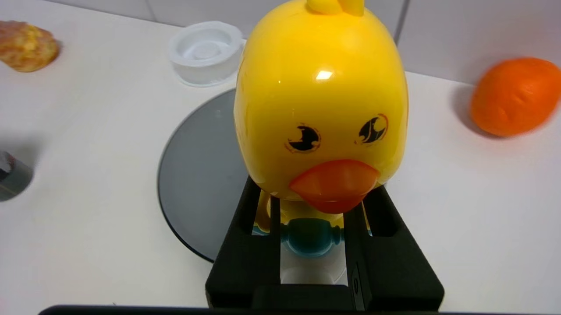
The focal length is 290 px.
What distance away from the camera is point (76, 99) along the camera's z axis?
41.5cm

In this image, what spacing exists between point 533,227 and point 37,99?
2.085 ft

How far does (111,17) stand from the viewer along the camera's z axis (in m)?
0.579

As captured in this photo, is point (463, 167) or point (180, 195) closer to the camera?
point (180, 195)

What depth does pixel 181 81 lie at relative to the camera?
430 mm

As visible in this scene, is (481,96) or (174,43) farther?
(174,43)

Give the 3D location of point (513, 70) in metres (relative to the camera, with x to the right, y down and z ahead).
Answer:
(0.226, -0.089, 0.278)

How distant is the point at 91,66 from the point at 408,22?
487mm

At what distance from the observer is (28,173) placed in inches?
12.48

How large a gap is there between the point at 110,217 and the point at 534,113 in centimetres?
43.2

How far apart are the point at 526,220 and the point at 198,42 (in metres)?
0.477

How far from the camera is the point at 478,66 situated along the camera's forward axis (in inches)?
13.98

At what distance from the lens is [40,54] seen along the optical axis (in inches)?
17.70

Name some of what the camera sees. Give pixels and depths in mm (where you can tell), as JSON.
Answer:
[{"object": "plate", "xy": [197, 175], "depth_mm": 305}, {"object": "duck", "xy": [322, 100]}]

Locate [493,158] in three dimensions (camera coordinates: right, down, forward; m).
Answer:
(0.236, -0.003, 0.317)

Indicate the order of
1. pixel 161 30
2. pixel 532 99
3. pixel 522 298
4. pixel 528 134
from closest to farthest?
1. pixel 522 298
2. pixel 532 99
3. pixel 528 134
4. pixel 161 30

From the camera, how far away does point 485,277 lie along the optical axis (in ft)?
0.789

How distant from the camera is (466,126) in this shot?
0.345 metres
